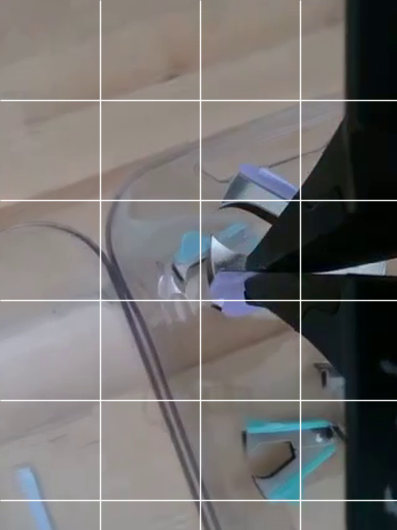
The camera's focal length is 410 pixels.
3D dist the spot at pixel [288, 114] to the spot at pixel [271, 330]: 15 centimeters
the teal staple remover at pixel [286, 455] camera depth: 24 centimeters
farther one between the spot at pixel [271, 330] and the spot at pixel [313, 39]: the spot at pixel [313, 39]
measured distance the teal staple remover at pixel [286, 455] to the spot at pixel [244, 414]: 4 centimeters
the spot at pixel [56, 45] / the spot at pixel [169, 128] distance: 10 centimeters
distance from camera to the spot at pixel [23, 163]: 27 centimeters
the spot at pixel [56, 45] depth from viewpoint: 29 centimeters
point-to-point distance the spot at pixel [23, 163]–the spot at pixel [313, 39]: 22 centimeters
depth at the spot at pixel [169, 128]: 28 centimeters
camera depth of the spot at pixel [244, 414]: 24 centimeters
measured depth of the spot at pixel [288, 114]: 28 centimeters
